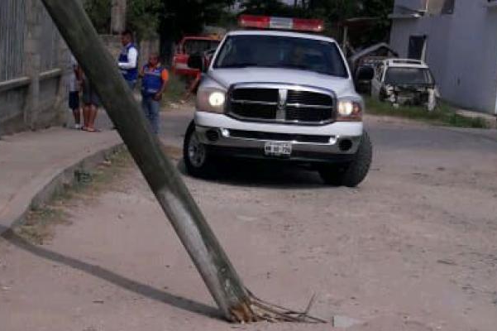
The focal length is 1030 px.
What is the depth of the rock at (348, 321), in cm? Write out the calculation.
Opposite edges: (332, 320), (360, 322)
Real span ≈ 18.1 cm
Span in the image = √((360 - 332)² + (322 - 320)²) = 28 px
Distance = focal length · real span / span in the image = 1030 · 18.1 / 28 = 665.8 cm
